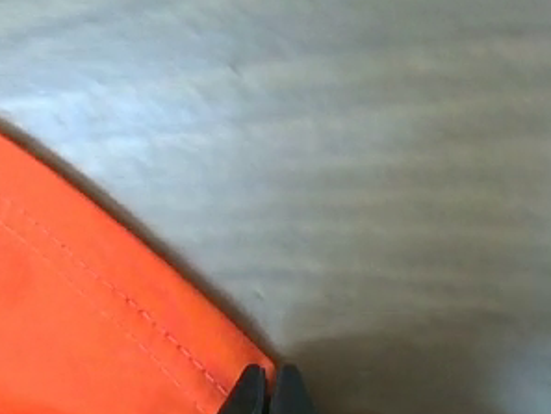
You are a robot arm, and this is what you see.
Please report the distance between the lens and pixel x=99, y=181. Answer: 0.162 m
What's the depth to pixel x=472, y=184? Answer: 0.142 m
Could you figure out which of pixel x=49, y=149 and pixel x=379, y=10 is farther away? Answer: pixel x=49, y=149
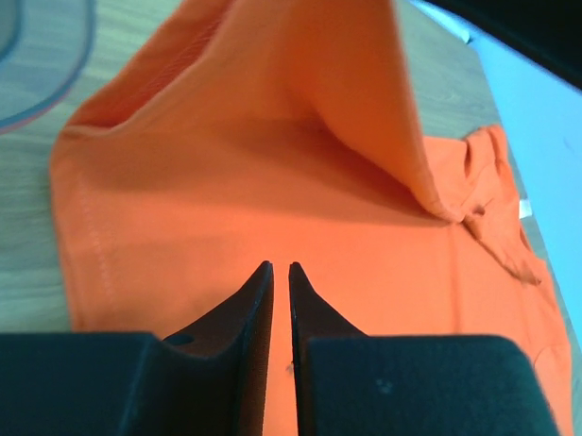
Please report the distance between the lens and pixel x=337, y=294. Answer: 0.252 m
What's the depth to pixel x=546, y=242? Answer: 0.656 m
Could you figure out which of pixel x=390, y=293 and pixel x=261, y=310 is farther away? Answer: pixel x=390, y=293
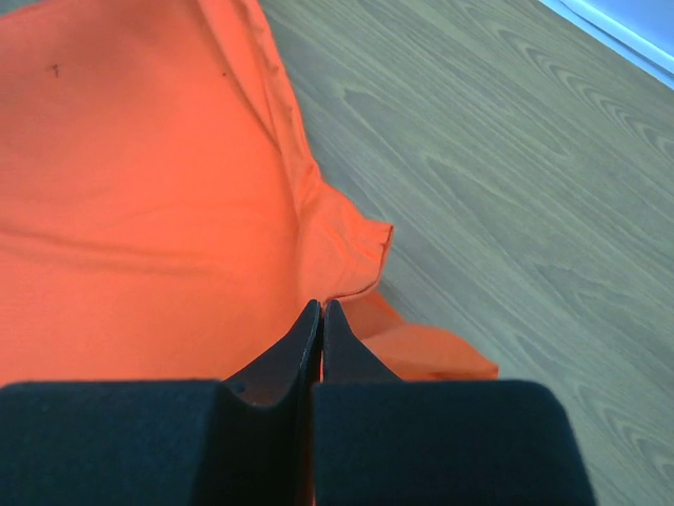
Please report the distance between the lens and pixel x=152, y=41. Answer: 0.431 m
What's the depth to pixel x=649, y=41? Answer: 0.430 m
Could you figure out which of pixel x=637, y=305 and pixel x=492, y=19 is farther away? Answer: pixel x=492, y=19
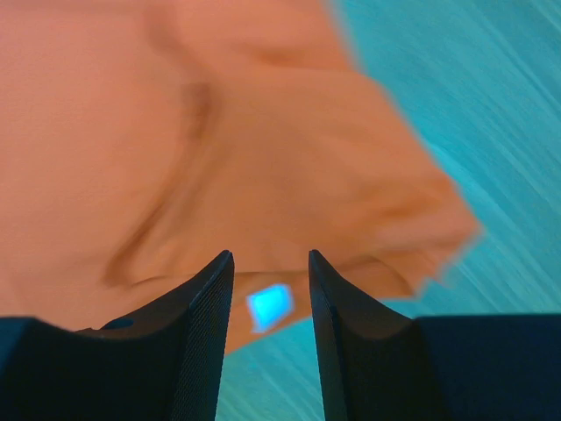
Please report the distance between the lens and pixel x=429, y=176. Answer: 0.218 m
What's the depth to pixel x=422, y=150? Answer: 0.217 m
Could you figure out which of pixel x=68, y=295 and pixel x=547, y=195 is farther away? Answer: pixel x=68, y=295
